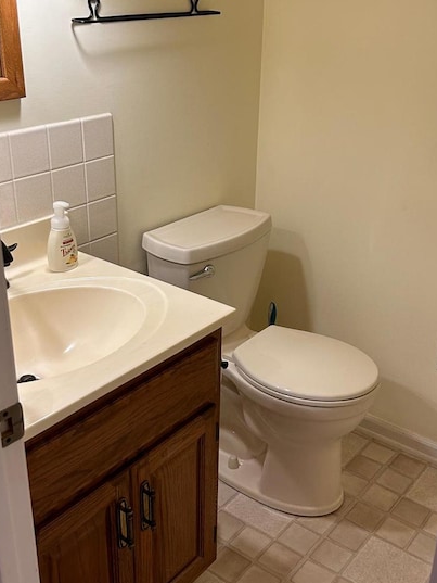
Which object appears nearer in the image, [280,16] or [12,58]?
[12,58]

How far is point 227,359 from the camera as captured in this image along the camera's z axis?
212 cm

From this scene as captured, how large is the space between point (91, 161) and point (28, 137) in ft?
0.68

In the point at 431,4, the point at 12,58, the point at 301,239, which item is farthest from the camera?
the point at 301,239

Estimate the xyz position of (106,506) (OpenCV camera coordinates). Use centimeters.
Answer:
(-22, 42, 141)

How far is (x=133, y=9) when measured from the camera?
184 cm

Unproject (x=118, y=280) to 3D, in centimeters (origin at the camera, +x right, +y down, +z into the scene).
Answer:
(-23, -3, 166)

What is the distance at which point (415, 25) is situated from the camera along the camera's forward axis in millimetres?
2001

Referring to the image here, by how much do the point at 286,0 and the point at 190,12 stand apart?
403mm

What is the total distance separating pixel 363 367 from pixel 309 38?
1049 millimetres

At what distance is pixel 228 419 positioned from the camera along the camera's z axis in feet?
7.52

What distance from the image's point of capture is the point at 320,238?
243 cm

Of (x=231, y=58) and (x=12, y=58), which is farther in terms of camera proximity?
(x=231, y=58)

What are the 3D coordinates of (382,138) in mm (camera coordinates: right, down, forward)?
(511, -477, 2171)

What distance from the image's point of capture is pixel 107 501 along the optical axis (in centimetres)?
141

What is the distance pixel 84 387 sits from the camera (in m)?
1.26

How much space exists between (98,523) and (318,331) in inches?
52.8

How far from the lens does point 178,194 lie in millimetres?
2176

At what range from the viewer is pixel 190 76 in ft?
6.82

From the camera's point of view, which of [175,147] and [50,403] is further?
[175,147]

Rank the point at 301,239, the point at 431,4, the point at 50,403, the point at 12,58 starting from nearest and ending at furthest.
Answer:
the point at 50,403
the point at 12,58
the point at 431,4
the point at 301,239

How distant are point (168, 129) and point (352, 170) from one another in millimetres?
626

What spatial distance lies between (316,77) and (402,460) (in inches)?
52.1
